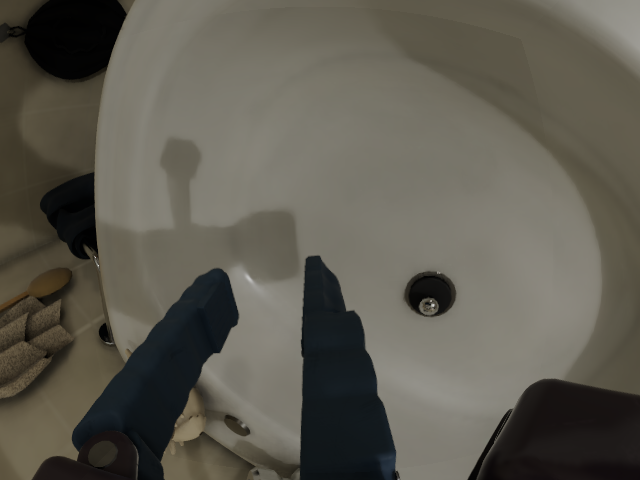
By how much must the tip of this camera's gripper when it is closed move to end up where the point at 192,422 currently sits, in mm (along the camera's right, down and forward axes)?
(-122, 158, 51)

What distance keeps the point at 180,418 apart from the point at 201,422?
0.082 feet

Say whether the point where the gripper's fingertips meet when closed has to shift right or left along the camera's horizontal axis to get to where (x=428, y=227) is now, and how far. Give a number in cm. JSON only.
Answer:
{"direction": "right", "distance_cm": 11.2}

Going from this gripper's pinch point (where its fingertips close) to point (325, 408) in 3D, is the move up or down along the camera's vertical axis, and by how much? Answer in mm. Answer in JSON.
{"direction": "down", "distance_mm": 17}

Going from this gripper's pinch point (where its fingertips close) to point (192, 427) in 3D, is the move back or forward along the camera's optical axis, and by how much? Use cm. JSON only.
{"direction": "forward", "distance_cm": 5.1}

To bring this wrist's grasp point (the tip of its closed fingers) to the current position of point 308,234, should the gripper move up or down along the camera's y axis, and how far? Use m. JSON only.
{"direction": "up", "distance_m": 0.033}

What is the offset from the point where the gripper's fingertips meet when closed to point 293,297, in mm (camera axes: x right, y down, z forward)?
(-24, 41, 156)

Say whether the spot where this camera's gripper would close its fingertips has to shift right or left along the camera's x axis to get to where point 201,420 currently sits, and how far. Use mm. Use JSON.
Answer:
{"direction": "left", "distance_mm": 116}

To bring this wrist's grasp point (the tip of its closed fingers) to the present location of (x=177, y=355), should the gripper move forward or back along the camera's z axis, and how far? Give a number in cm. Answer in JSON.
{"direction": "back", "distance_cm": 7.6}

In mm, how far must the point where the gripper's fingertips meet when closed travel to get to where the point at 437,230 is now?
147

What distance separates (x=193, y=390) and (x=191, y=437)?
54 mm

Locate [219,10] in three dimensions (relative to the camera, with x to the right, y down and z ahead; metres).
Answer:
(-0.065, -0.148, 0.144)

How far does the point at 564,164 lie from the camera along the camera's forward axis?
0.625ft

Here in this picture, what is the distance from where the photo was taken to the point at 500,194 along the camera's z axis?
234mm

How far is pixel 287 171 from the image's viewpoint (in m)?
0.298

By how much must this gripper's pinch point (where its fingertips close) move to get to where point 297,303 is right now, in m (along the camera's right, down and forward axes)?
(-0.019, 0.048, 0.156)

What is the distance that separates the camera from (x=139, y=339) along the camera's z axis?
309 mm

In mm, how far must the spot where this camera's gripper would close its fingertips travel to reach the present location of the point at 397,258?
135

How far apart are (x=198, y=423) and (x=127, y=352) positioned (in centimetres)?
13.0

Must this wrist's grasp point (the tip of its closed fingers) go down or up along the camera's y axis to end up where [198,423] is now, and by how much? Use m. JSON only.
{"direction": "down", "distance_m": 0.163}
